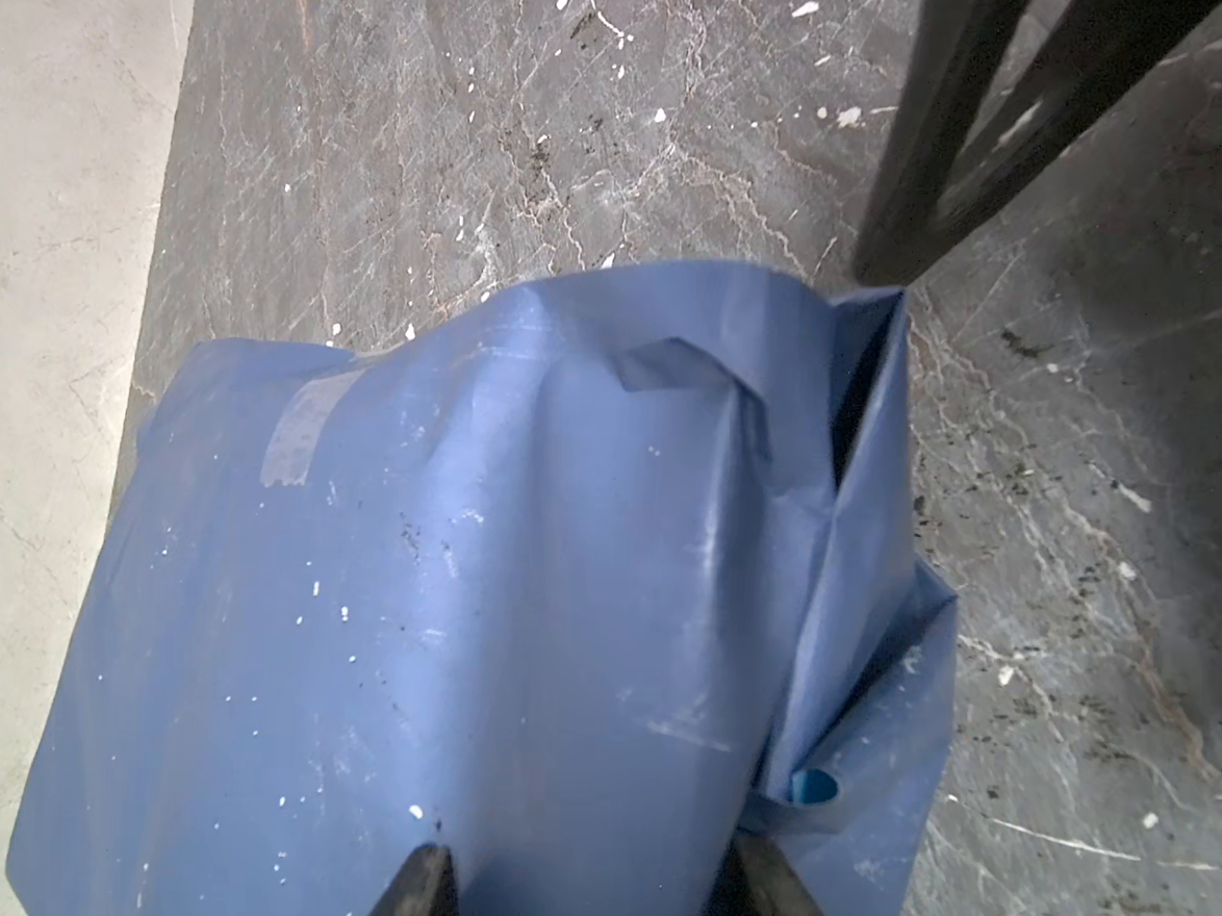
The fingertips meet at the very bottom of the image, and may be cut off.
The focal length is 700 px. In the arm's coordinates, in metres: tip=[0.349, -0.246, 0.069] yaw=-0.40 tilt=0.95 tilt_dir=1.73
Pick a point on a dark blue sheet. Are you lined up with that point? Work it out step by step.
Dark blue sheet: at (508, 559)
Going straight down, the gripper lands at: (593, 896)
Error right in the picture ~ -0.004 m
Error up in the picture ~ 0.042 m
Picture right, in the arm's axes = (cos(yaw), sin(yaw)) = (cos(-0.40), sin(-0.40)) = (0.921, -0.389)
Picture up, in the arm's axes = (-sin(yaw), cos(yaw)) = (0.389, 0.921)
Move = error right * picture right + error up * picture up = -0.004 * (0.921, -0.389) + 0.042 * (0.389, 0.921) = (0.013, 0.040) m
Target = tip + move = (0.349, -0.246) + (0.013, 0.040) = (0.362, -0.206) m
Length of the move = sqrt(0.013**2 + 0.040**2) = 0.042 m
Lined up (within 0.02 m)? 0.042 >= 0.02, so no
